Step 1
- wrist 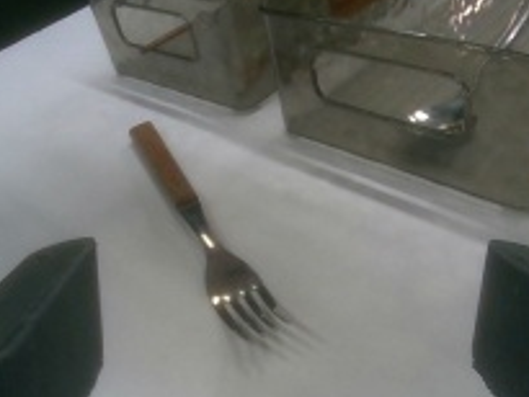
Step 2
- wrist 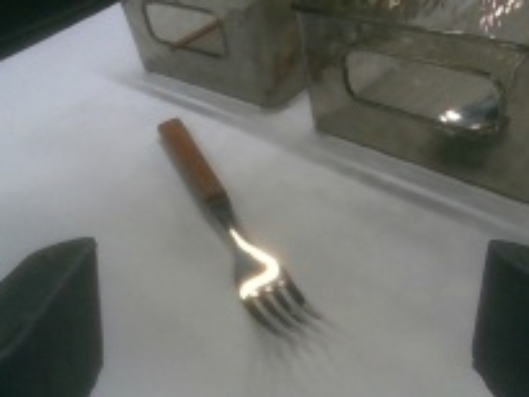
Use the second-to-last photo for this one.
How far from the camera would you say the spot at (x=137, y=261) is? 27.6cm
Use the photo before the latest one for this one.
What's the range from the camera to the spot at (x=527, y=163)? 23.9cm
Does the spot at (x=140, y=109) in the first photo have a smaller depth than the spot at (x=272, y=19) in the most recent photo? no
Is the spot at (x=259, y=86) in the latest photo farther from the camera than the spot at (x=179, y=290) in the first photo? yes
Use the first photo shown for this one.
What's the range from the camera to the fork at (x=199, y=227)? 28.0cm
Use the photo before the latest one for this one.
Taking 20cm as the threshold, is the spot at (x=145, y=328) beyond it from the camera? yes
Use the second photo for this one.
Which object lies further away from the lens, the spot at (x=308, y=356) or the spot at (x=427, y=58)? the spot at (x=427, y=58)
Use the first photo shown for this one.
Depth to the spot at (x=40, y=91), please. 44.9cm
